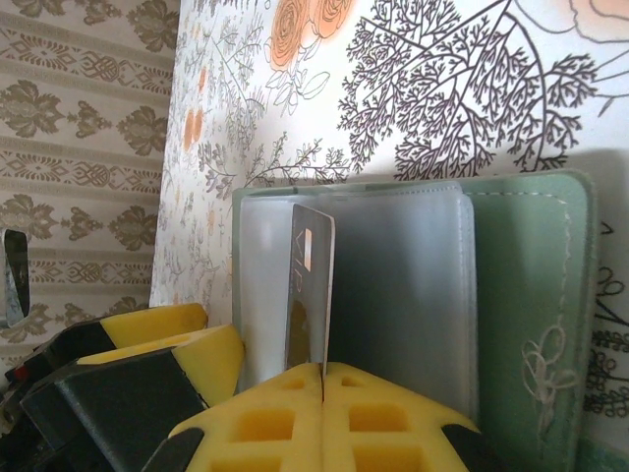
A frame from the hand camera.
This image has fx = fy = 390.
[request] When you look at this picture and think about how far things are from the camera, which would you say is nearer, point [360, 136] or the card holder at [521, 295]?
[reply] card holder at [521, 295]
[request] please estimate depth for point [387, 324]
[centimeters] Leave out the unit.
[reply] 9.6
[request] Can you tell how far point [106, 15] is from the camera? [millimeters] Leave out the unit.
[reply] 485
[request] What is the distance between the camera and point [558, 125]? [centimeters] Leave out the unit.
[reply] 6.7
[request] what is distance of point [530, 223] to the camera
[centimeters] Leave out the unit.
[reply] 6.9
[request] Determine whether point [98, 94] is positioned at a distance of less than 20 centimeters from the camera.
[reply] no
